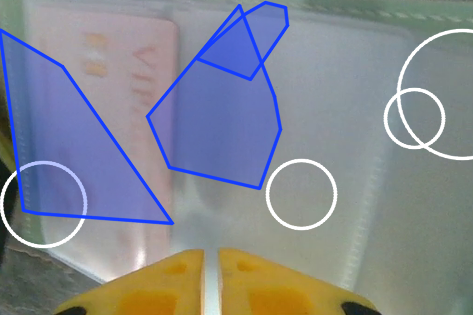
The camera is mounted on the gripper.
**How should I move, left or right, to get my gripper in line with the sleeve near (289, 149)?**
right

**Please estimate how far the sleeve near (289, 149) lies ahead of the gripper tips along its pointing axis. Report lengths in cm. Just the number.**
1.3

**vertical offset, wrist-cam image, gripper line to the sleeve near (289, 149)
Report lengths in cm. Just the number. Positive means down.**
-2.7

